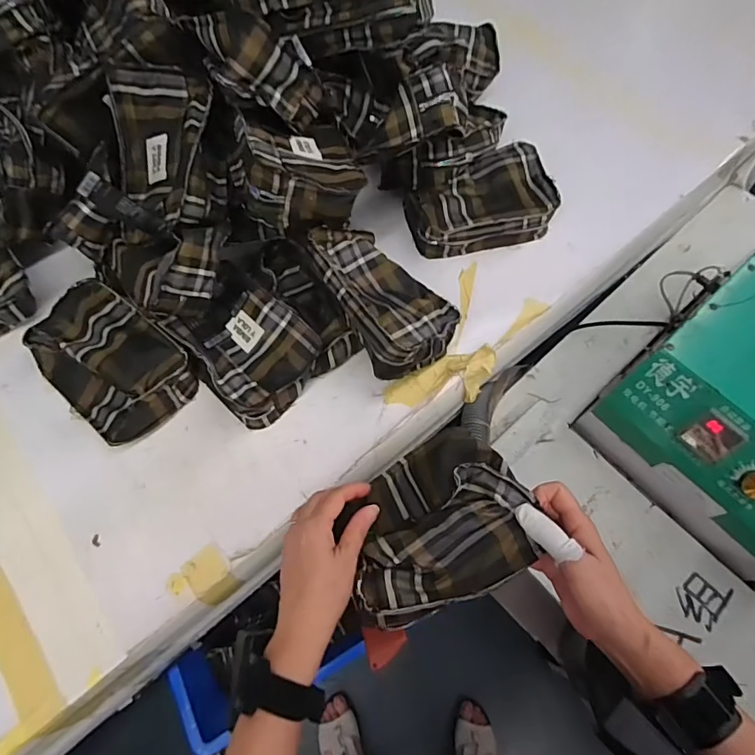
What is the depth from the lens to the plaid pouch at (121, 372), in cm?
55.7
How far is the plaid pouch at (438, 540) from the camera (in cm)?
42.7
